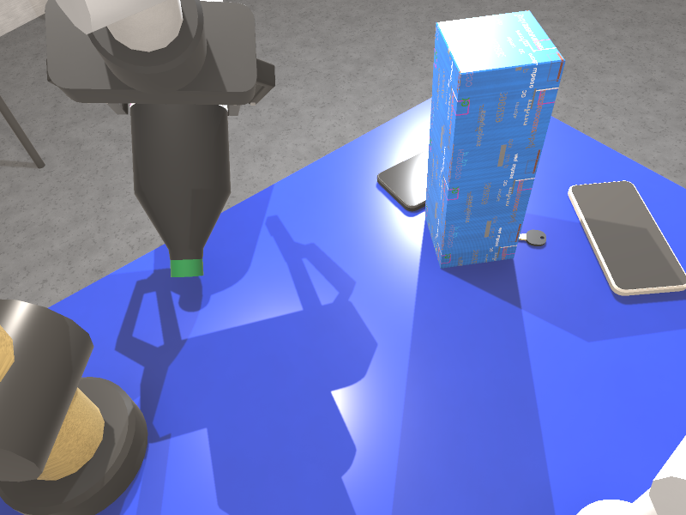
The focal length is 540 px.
The estimated depth of the key at (533, 238) from the camera is 0.54 m.
Looking through the camera, the box at (486, 132) is about 0.41 m away.
The surface at (436, 120) and the phone at (626, 239) differ in depth, and the closer of them is the surface at (436, 120).
The picture puts the surface at (353, 210) at a depth of 0.59 m.
Between the surface at (479, 257) and the surface at (630, 59), the lens is nearest to the surface at (479, 257).
